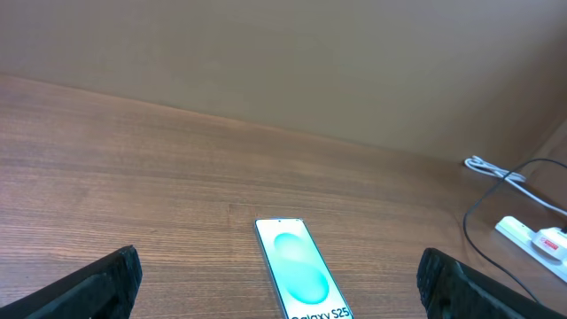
### Is the phone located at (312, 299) on the left or right of the gripper as seen in the photo?
right

### In the wrist camera's image, what's the vertical gap between the phone and the gripper's pointing direction (inches)?
down: 7.0

### What's the forward offset of the phone from the fingertips along the tool axis (inches)? Number only.
4.9

